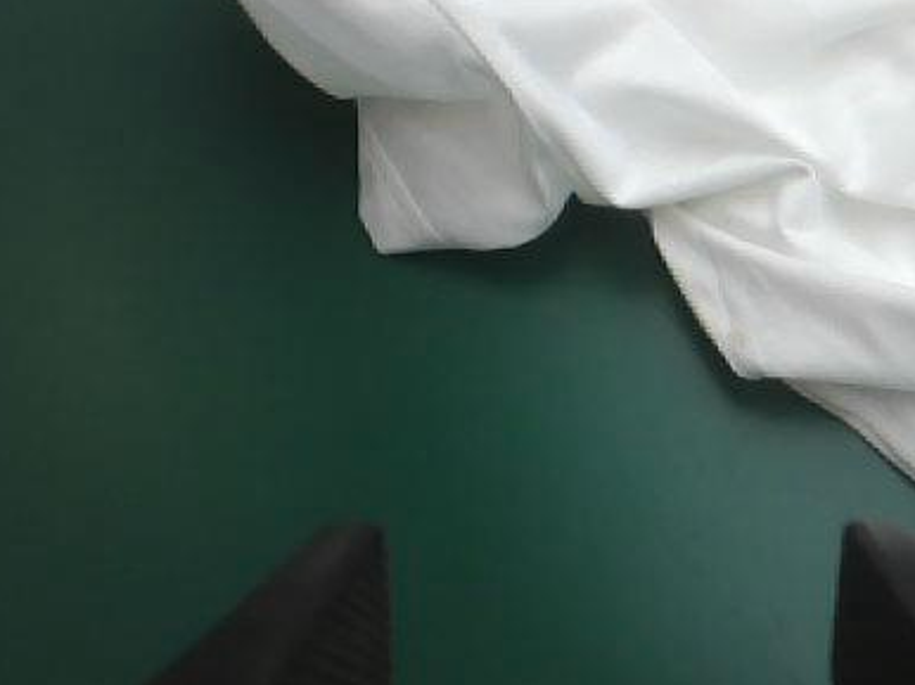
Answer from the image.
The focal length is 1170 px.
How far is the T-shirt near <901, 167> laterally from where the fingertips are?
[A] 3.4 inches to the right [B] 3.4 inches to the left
[A] 3.4 inches to the right
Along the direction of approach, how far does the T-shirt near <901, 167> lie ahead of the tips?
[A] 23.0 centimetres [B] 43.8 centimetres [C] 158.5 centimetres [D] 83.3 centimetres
[A] 23.0 centimetres
